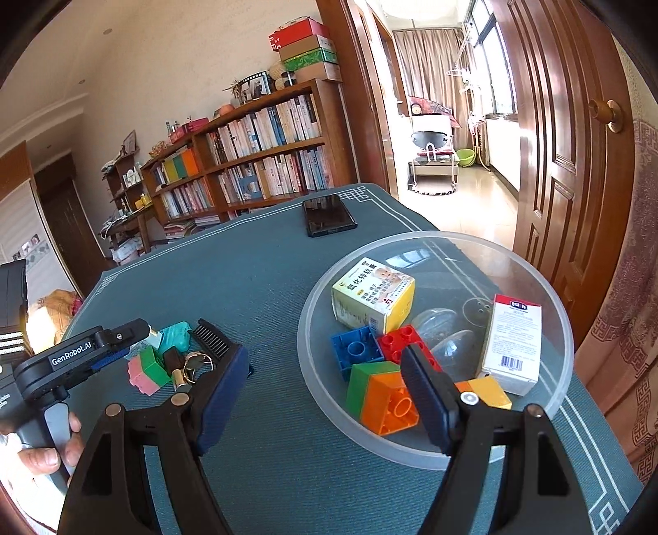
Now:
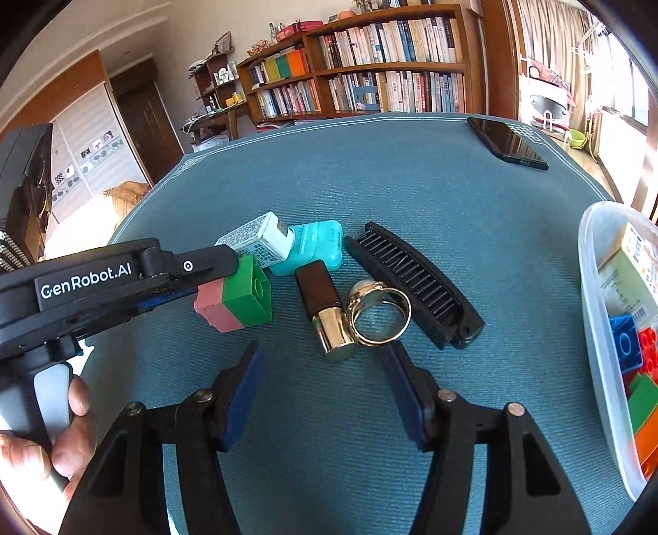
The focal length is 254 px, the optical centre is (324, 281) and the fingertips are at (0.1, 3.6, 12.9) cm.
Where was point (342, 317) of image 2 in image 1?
[181, 373]
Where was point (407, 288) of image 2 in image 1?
[212, 352]
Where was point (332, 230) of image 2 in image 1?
[181, 328]
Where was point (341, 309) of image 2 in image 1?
[181, 370]
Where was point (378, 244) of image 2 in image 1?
[202, 331]
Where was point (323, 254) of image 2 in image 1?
[176, 343]
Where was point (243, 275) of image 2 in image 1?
[149, 352]
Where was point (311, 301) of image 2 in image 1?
[168, 367]
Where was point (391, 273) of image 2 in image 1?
[205, 346]
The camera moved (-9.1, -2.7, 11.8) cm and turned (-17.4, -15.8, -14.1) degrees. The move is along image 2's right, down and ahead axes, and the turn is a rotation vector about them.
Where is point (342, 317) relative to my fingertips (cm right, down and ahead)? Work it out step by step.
In image 1: (181, 373)
Lens distortion: too large to triangulate
Depth by eye ~ 12.5 cm
Right of the camera = (x - centre x) * depth / focal length = (342 - 324) * 12.5 / 254 = 0.9 cm
Down from the camera = (y - centre y) * depth / focal length = (317 - 281) * 12.5 / 254 = 1.8 cm
Offset = (right, down, depth) - fingertips = (0.9, 1.8, 12.5) - (0.1, 3.6, 12.9) = (0.8, -1.8, -0.4) cm
Is that point where the fingertips would close? no
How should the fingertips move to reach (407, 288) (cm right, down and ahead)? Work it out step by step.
In image 1: (212, 352)
Lens distortion: too large to triangulate
Depth by eye ~ 13.0 cm
Right of the camera ~ 4.4 cm
Down from the camera ~ 0.4 cm
Offset = (right, down, depth) - fingertips = (4.4, 0.4, 13.0) - (0.1, 3.6, 12.9) = (4.3, -3.2, 0.1) cm
Is that point where the fingertips would close? no
